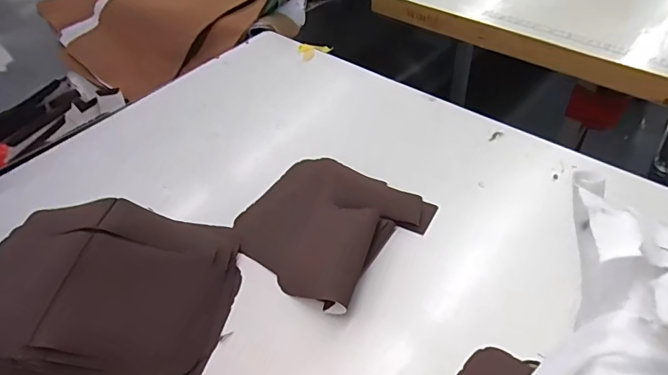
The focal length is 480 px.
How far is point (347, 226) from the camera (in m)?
0.403
